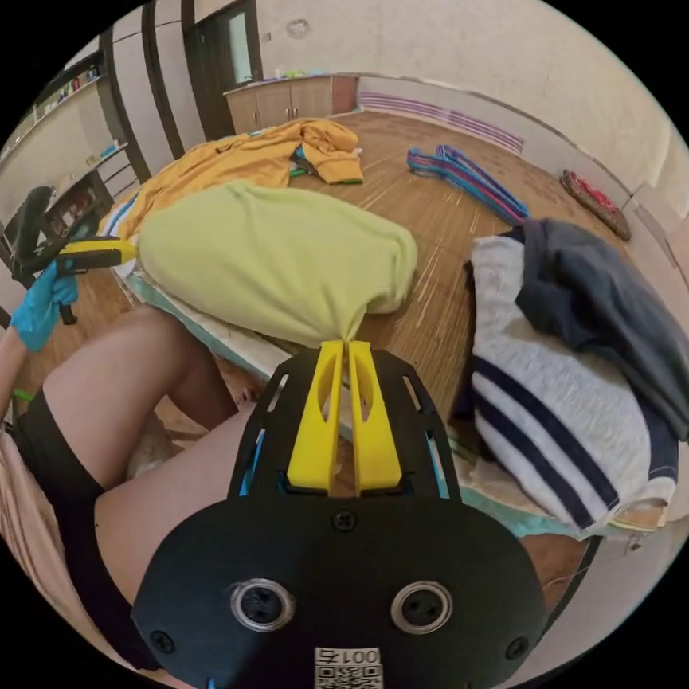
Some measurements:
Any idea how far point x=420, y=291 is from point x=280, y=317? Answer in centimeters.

Straight line: 18.5 centimeters.

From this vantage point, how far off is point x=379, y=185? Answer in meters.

Roughly 0.427 meters.

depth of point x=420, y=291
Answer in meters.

Point x=420, y=291 sits about 0.278 meters away.

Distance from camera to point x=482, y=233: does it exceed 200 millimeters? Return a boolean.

True

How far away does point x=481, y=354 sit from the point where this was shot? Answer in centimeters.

Point x=481, y=354 sits about 15.3 centimeters away.

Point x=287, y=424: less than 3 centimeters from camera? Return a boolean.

False

